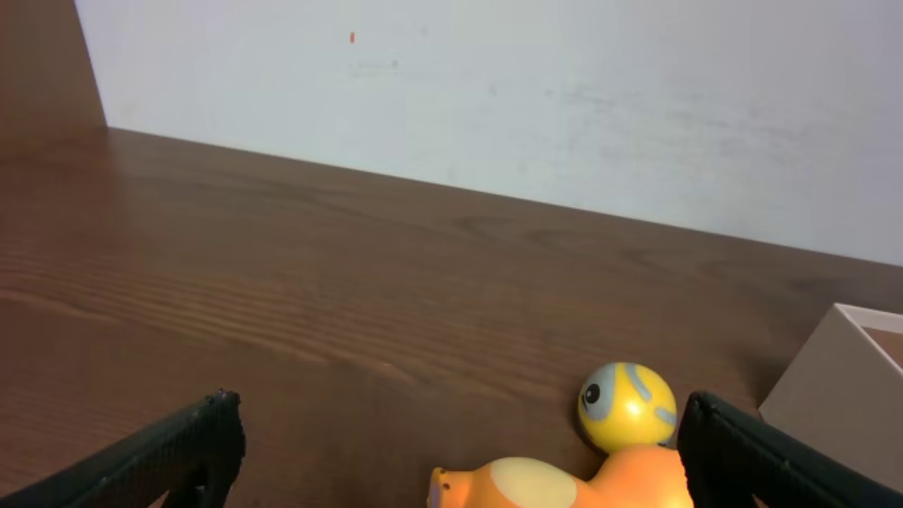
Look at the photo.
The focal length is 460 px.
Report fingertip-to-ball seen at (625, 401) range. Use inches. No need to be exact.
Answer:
8 in
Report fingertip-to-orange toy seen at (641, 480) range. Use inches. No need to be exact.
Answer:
6 in
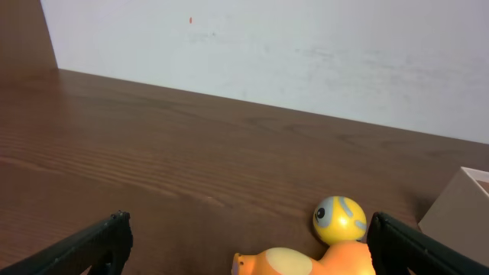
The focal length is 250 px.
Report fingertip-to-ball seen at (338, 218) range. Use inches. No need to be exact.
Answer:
8 in
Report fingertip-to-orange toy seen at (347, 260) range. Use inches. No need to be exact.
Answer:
6 in
